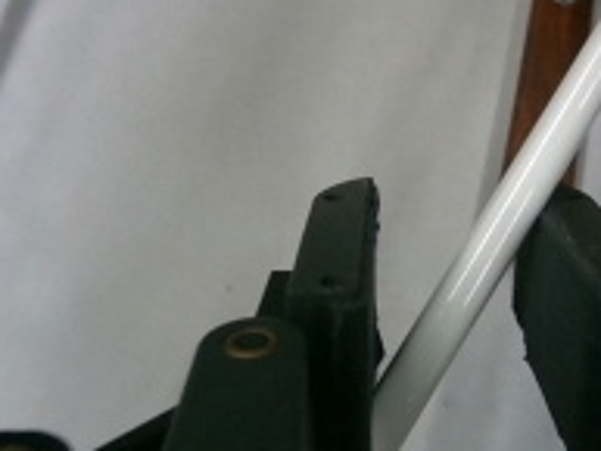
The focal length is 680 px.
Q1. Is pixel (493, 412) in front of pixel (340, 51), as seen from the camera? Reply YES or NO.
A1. YES

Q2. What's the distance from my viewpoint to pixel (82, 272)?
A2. 0.174 m.

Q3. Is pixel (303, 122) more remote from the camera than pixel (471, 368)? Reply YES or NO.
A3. YES

